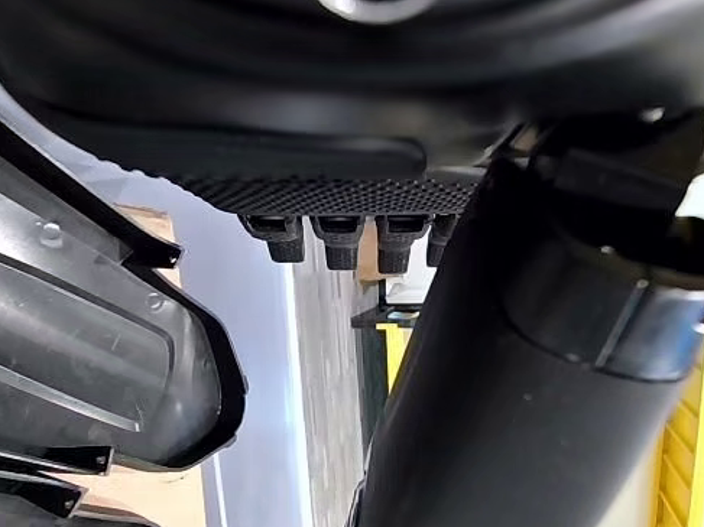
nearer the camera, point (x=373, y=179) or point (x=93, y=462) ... point (x=373, y=179)
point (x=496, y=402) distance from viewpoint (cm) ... 5.9
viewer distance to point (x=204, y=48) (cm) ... 5.3
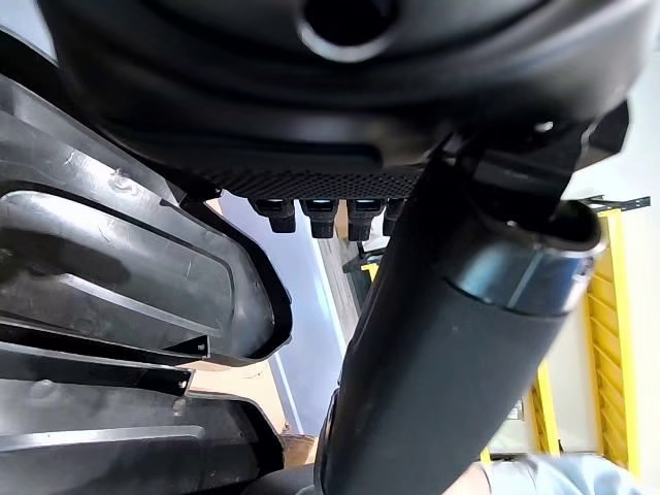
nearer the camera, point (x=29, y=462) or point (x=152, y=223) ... point (x=29, y=462)
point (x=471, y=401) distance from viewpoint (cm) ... 6.7
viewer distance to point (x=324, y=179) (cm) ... 8.3
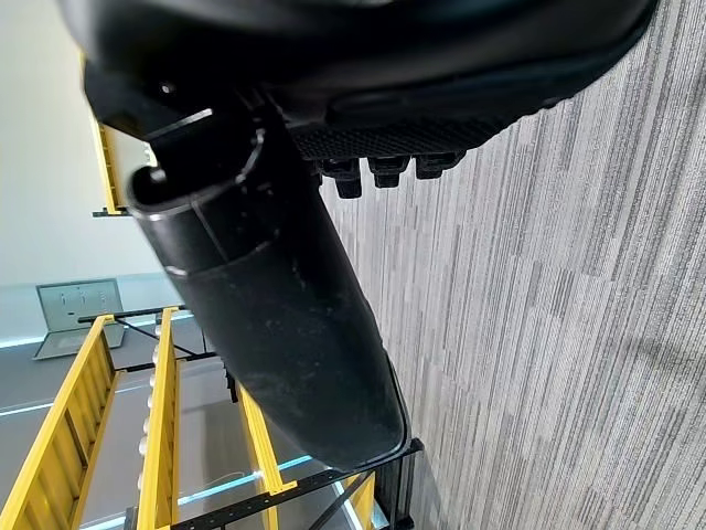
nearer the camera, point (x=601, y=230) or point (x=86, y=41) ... point (x=86, y=41)
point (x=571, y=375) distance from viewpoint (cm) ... 70.2
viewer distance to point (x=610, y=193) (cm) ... 59.5
